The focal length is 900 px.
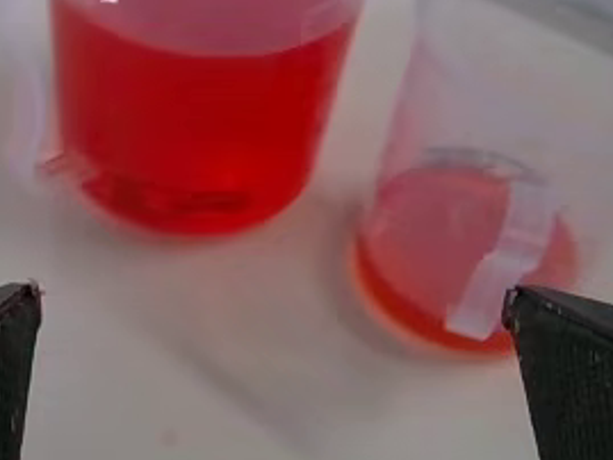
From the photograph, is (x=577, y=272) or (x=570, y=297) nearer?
(x=570, y=297)

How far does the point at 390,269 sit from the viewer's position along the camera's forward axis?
9.75 inches

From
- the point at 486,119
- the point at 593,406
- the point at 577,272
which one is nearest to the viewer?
the point at 593,406

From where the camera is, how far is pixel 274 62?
8.73 inches

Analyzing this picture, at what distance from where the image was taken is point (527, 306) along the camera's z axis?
0.318 feet

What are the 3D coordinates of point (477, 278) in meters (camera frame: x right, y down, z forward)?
(0.040, 0.012, 0.219)

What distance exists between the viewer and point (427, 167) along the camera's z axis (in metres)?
0.221

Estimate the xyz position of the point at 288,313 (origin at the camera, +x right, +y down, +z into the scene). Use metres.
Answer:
(-0.006, 0.023, 0.253)

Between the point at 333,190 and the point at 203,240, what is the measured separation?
0.048 metres

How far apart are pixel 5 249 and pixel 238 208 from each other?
67 millimetres

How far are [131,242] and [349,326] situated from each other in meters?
0.067

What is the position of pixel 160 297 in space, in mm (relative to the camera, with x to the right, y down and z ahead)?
(-41, 19, 248)

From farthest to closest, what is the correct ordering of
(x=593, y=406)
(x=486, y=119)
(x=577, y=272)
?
(x=577, y=272), (x=486, y=119), (x=593, y=406)

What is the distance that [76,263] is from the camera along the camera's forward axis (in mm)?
250

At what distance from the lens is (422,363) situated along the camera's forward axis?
0.251 meters

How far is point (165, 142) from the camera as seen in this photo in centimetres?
23.1

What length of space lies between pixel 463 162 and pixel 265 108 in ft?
0.172

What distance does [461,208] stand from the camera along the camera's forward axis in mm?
219

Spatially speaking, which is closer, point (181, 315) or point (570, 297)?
point (570, 297)

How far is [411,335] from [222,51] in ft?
0.319

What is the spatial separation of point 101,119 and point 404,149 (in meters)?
0.078

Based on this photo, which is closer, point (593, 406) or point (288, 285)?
point (593, 406)

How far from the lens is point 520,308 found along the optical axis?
9.9 cm
